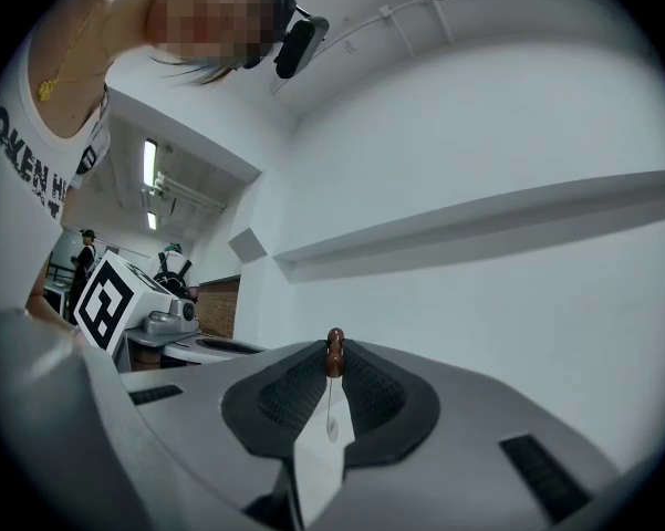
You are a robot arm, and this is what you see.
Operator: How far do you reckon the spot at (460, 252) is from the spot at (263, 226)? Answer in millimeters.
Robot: distance from the spot at (460, 252) to the spot at (263, 226) is roughly 1102 millimeters
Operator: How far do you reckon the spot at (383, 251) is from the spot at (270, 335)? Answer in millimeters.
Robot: distance from the spot at (383, 251) to the spot at (270, 335) is roughly 817 millimeters
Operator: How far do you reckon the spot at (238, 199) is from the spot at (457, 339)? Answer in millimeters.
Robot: distance from the spot at (238, 199) to the spot at (457, 339) is roughly 2986 millimeters
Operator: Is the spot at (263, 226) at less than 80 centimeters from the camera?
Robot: no
